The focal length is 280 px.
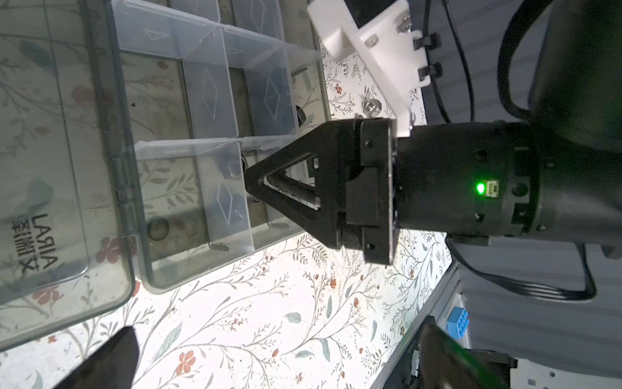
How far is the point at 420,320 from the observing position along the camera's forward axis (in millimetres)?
545

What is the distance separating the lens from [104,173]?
170mm

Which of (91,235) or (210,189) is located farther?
(210,189)

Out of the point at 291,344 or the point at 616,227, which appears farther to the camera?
the point at 291,344

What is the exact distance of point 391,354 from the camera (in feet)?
1.485

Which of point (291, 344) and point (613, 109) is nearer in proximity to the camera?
point (613, 109)

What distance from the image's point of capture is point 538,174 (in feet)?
0.468

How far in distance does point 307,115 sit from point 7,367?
0.899ft

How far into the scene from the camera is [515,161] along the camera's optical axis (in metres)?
0.149

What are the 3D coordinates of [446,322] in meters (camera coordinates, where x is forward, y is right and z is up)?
(0.639, 0.274, -0.244)

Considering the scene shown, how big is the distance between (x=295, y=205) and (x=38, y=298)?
0.153 metres

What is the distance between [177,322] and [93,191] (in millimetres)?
105

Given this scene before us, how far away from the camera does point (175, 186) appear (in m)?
0.208

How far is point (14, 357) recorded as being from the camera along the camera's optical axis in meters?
0.136

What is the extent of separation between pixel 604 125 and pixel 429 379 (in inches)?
4.16

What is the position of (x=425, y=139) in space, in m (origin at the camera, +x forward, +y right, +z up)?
(0.165, 0.062, 0.029)

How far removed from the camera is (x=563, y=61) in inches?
4.62
